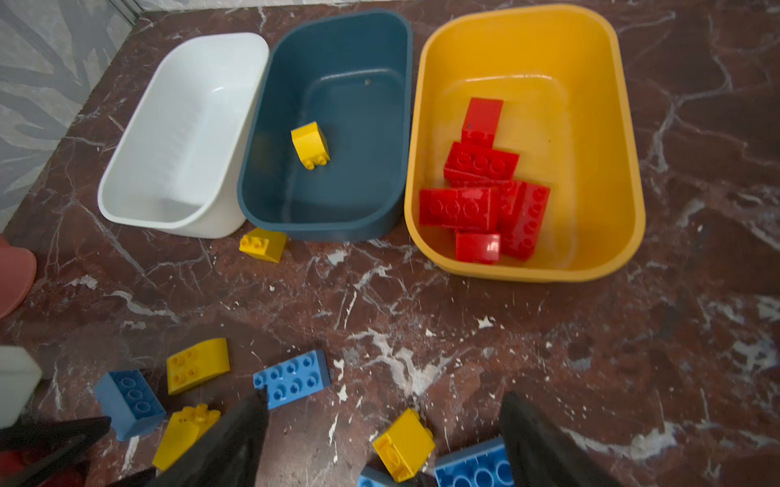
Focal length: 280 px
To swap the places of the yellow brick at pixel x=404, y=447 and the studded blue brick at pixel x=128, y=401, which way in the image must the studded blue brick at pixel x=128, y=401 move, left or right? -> right
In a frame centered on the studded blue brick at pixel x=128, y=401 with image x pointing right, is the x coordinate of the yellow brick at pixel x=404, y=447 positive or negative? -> positive
